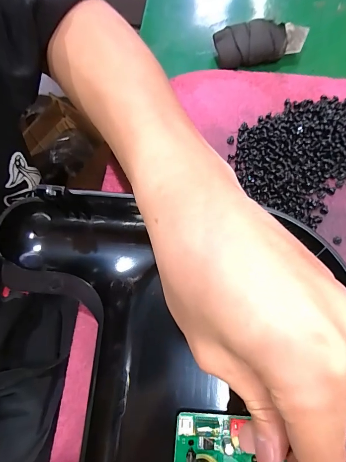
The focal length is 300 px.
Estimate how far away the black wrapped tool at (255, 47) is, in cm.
24.1
